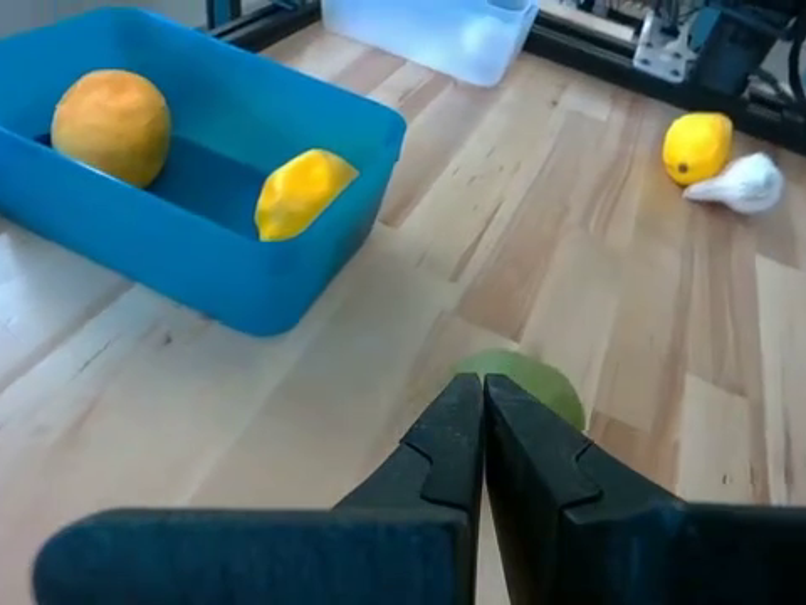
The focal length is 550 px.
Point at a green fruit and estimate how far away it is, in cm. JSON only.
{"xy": [536, 375], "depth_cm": 21.8}
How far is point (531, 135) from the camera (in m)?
0.433
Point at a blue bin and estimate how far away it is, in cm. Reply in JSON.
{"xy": [170, 232], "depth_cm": 21.2}
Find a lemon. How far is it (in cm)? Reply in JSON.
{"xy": [696, 150], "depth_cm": 40.5}
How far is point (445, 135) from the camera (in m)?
0.406
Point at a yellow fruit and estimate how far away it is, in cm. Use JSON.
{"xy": [109, 118], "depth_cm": 26.4}
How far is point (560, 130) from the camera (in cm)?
44.7
